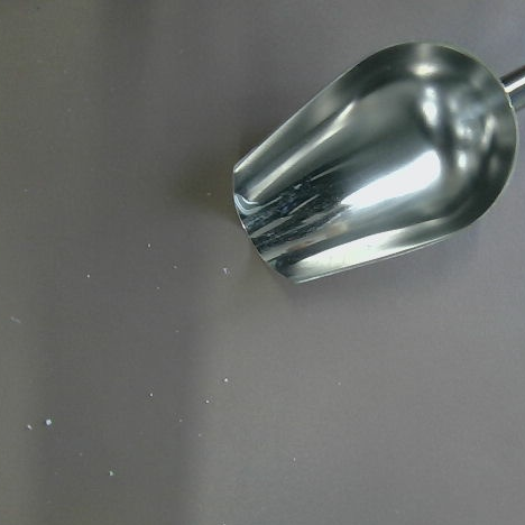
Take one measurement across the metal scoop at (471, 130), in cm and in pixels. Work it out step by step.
True size: about 8.3 cm
Edges: (411, 42), (506, 180)
Size in the image = sqrt((506 - 411)^2 + (180 - 42)^2) = 168 px
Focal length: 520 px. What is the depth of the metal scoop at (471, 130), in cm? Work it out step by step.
Depth = focal length * true size / size in the image = 520 * 8.3 / 168 = 25.7 cm
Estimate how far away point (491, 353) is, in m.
0.305
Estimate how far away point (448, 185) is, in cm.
27.0
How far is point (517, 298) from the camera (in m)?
0.304
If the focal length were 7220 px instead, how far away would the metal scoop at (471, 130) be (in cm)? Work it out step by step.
Depth = focal length * true size / size in the image = 7220 * 8.3 / 168 = 356.7 cm
